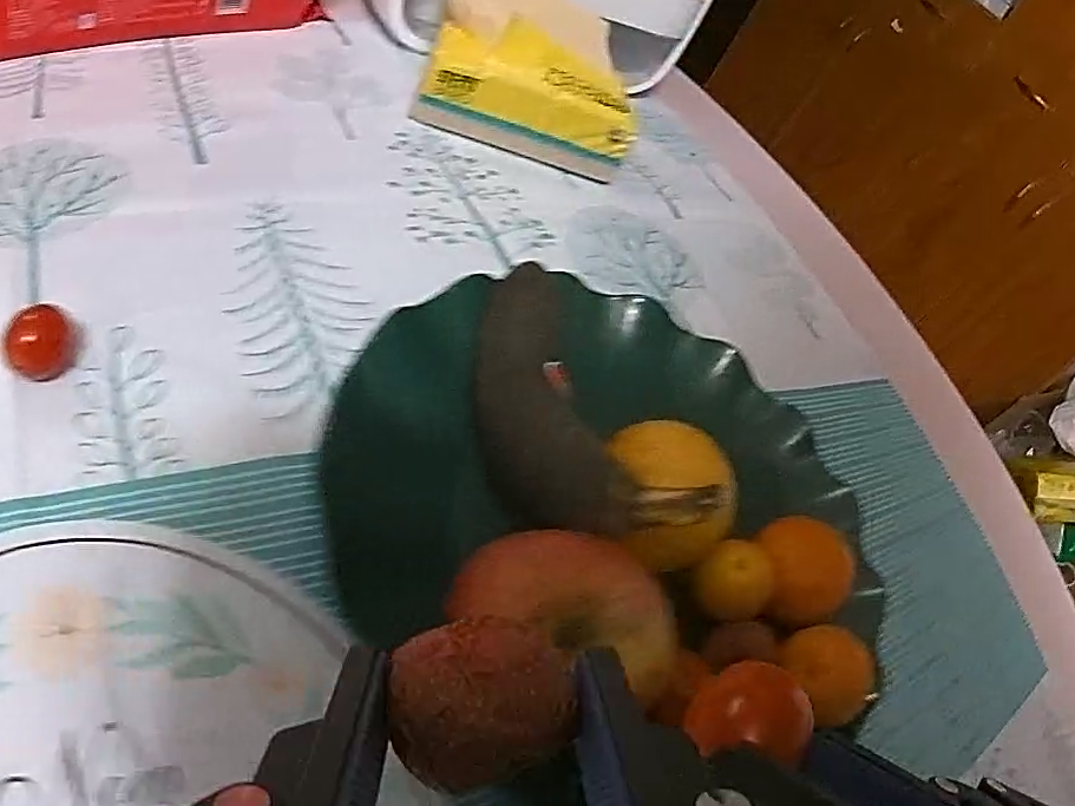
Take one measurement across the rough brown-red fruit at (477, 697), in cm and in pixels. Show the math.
Real size ≈ 2.6 cm
Edge pixels: (455, 620), (501, 779)
Size in the image = √((501 − 455)² + (779 − 620)²) = 166 px
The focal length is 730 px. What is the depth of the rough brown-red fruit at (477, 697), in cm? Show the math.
Depth = focal length × real size / size in the image = 730 × 2.6 / 166 = 11.4 cm
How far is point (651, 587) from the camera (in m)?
0.197
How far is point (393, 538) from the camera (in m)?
0.234
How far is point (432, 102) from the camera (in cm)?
39.4
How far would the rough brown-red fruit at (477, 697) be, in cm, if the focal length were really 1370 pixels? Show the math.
Depth = focal length × real size / size in the image = 1370 × 2.6 / 166 = 21.5 cm
